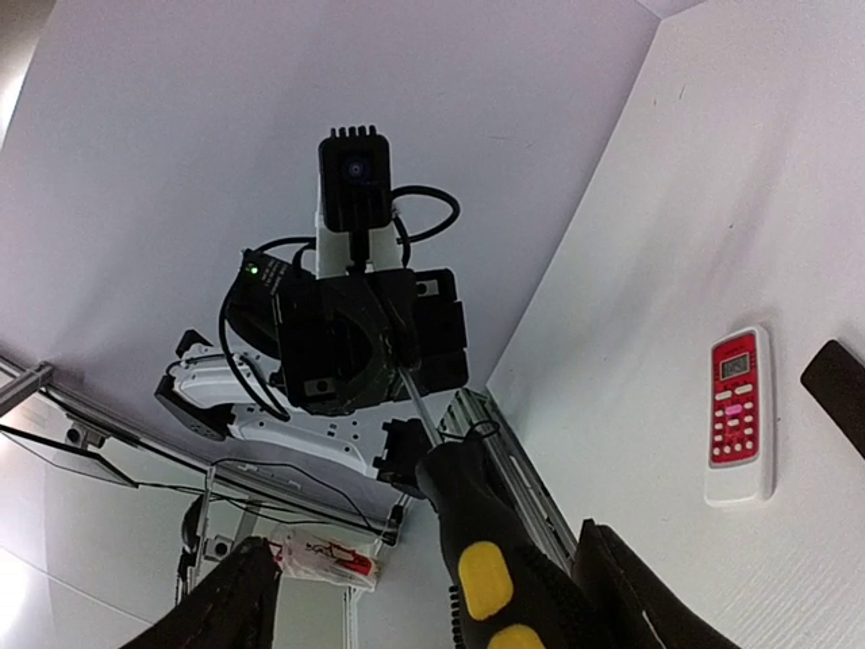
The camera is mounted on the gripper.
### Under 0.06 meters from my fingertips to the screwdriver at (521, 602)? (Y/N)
Y.

